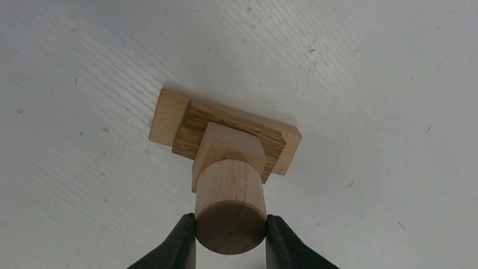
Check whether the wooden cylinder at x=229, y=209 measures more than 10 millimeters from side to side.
yes
